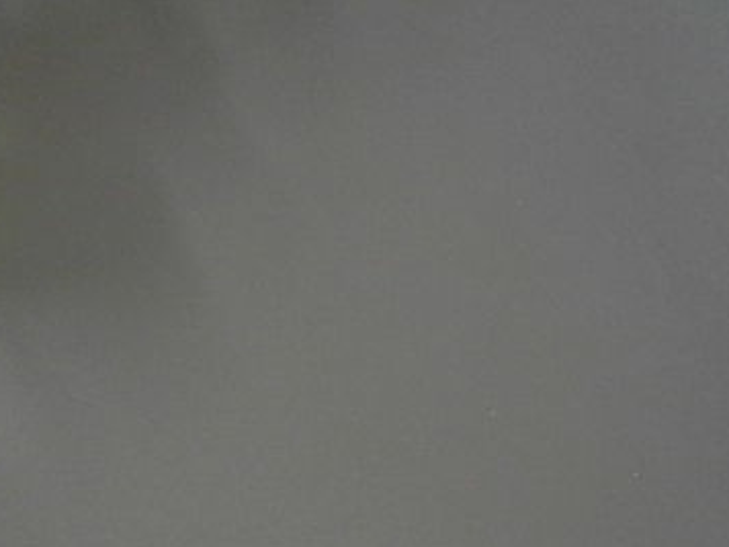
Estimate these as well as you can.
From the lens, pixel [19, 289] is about 40.5 cm away.
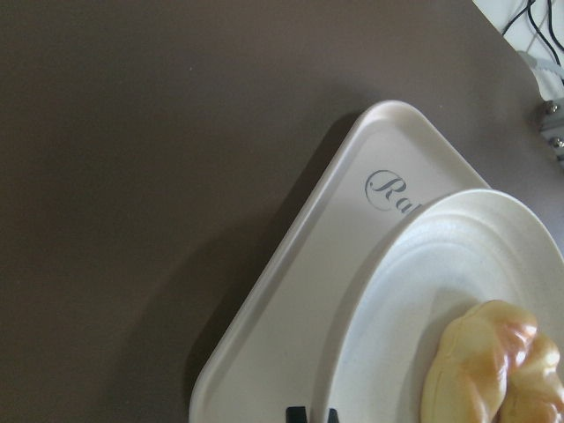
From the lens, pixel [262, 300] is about 23.2 cm away.
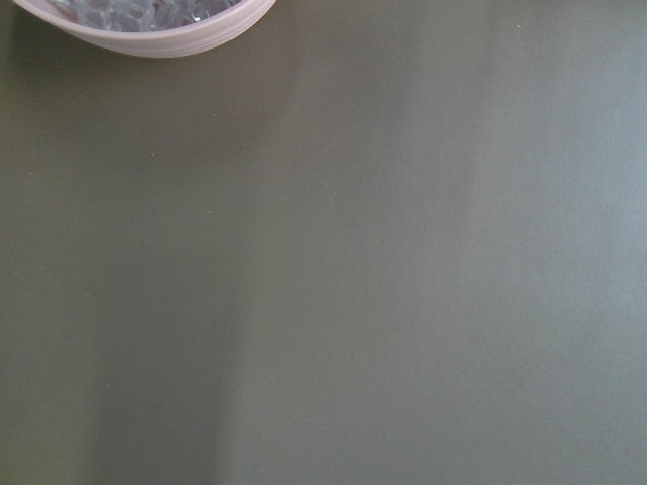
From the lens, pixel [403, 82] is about 33.9 cm away.
